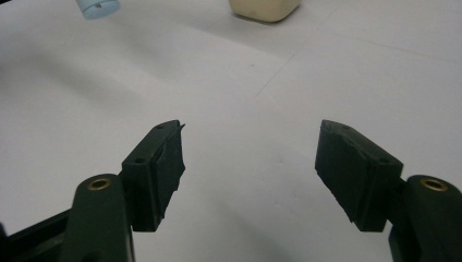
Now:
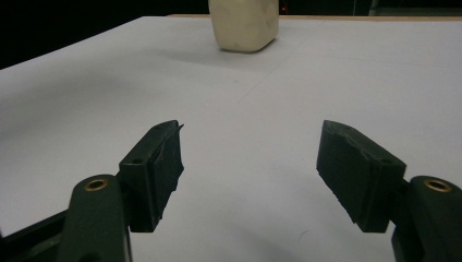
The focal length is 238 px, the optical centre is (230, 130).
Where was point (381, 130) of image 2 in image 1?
[417, 156]
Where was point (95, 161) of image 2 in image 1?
[96, 161]
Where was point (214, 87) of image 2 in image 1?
[226, 72]
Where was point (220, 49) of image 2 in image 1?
[234, 14]
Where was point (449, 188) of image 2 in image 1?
on the gripper
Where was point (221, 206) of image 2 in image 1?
[236, 239]
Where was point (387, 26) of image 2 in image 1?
out of view
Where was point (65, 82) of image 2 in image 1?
[54, 43]
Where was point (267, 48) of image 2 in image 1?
[289, 18]
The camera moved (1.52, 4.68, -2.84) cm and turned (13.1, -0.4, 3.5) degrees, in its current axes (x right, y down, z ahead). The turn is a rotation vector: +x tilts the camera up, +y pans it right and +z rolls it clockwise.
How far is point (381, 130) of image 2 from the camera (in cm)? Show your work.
Match in image 1: (417, 156)
Lens distortion: small
With the camera's turn undone = (417, 156) rotated by (-13.1, 0.4, -3.5) degrees = (432, 201)
Shift in y = 201 - 130 = 71 px
Pixels from centre = 201 - 130 = 71 px
Depth = (focal length * move down - pixels from centre * move ahead) / shift = (238 * 4.68 - 71 * (-2.84)) / 71 = (1113.84 - (-201.64)) / 71 = 1315.48 / 71 = 18.5 cm
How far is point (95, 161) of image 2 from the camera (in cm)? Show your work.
Match in image 1: (96, 161)
Lens distortion: small
With the camera's turn undone = (96, 161) rotated by (-13.1, 0.4, -3.5) degrees = (94, 228)
Shift in y = 228 - 161 = 67 px
Pixels from centre = 228 - 130 = 98 px
Depth = (focal length * move down - pixels from centre * move ahead) / shift = (238 * 4.68 - 98 * (-2.84)) / 67 = (1113.84 - (-278.32)) / 67 = 1392.16 / 67 = 20.8 cm
